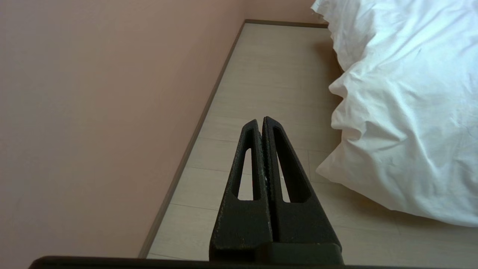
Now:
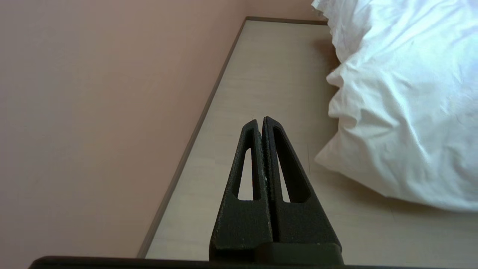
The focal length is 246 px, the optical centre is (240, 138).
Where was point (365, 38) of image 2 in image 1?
[369, 45]
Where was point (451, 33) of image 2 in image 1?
[460, 40]
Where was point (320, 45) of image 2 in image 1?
[320, 49]
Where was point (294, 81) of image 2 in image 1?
[294, 85]
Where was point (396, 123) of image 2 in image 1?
[403, 136]
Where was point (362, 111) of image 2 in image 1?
[367, 123]
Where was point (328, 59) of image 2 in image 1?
[328, 63]
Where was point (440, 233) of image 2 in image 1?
[448, 248]
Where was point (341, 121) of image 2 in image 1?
[345, 133]
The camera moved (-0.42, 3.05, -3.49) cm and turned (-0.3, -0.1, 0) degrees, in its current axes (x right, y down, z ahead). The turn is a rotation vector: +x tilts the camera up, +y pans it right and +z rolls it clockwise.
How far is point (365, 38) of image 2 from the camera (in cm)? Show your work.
Match in image 1: (369, 45)
Lens distortion: small
Without the rotation = (369, 45) rotated by (0.3, 0.1, 0) degrees = (370, 43)
Disparity in x = 370 - 365 = 5 px, too small to triangulate
Depth by eye ≈ 72.5 cm
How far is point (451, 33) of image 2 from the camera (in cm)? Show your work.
Match in image 1: (460, 40)
Lens distortion: small
Without the rotation = (460, 40) rotated by (0.3, 0.1, 0) degrees = (461, 38)
Disparity in x = 461 - 451 = 10 px
Pixels from centre = 461 - 240 = 221 px
Depth = (focal length · move right - pixels from centre · move ahead) / disparity = (246 · (-0.42) - 221 · (-3.49)) / 10 = (-103.32 - (-771.29)) / 10 = 667.97 / 10 = 66.8 cm
